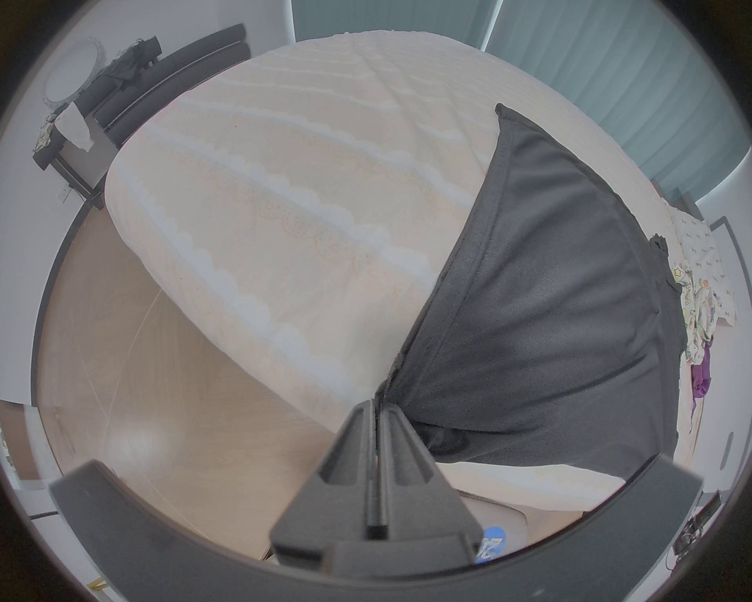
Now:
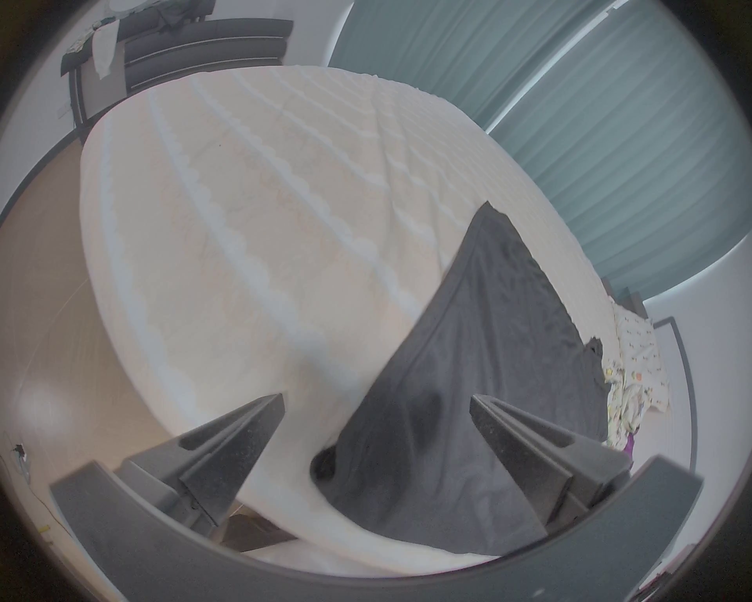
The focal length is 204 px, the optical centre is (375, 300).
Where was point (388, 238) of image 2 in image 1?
[418, 145]
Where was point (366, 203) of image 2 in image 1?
[386, 124]
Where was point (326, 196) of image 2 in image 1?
[347, 128]
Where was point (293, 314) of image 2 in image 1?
[350, 218]
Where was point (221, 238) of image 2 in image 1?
[266, 182]
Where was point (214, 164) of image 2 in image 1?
[236, 139]
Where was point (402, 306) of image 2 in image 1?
[452, 195]
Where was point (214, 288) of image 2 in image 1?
[271, 219]
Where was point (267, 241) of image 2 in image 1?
[308, 172]
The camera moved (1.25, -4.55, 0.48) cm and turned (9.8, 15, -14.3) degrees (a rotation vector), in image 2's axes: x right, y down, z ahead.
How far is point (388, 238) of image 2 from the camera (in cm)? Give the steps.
Match in image 1: (418, 145)
Lens distortion: too large to triangulate
Estimated depth ≈ 17.4 cm
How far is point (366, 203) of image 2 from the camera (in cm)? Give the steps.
Match in image 1: (386, 124)
Lens distortion: too large to triangulate
Estimated depth ≈ 18.0 cm
